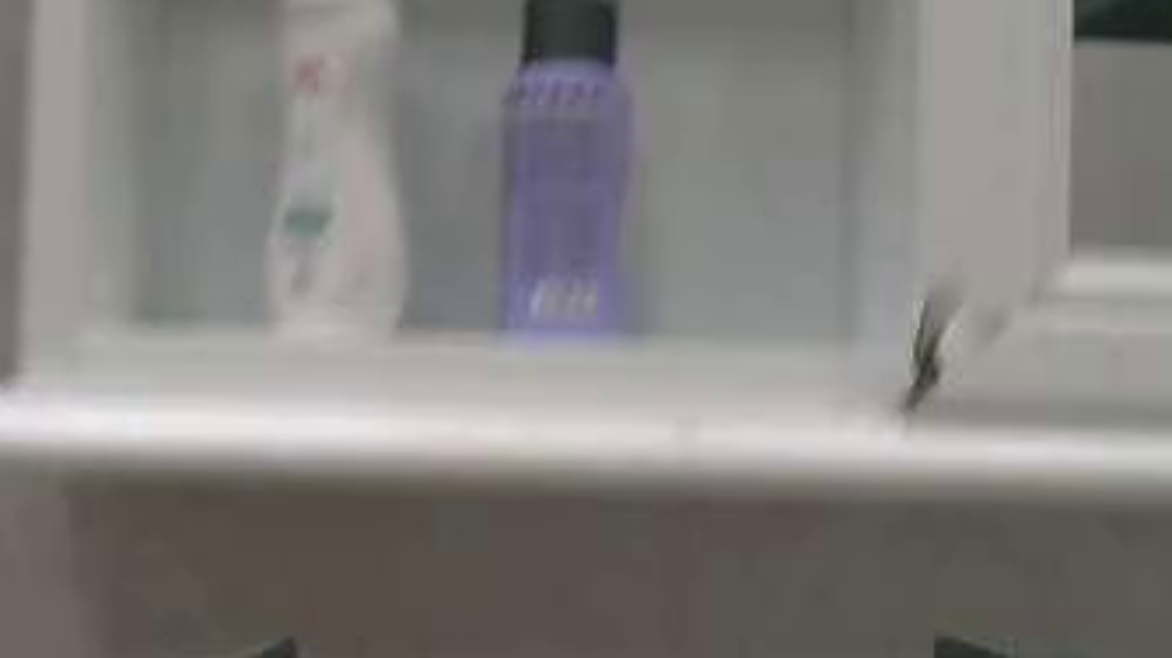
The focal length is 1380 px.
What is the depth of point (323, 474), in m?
0.415
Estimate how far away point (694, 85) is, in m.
0.536
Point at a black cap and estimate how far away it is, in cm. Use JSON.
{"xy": [568, 22], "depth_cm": 47.1}
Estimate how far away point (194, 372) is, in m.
0.430
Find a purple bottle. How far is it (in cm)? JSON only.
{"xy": [568, 120], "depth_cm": 46.4}
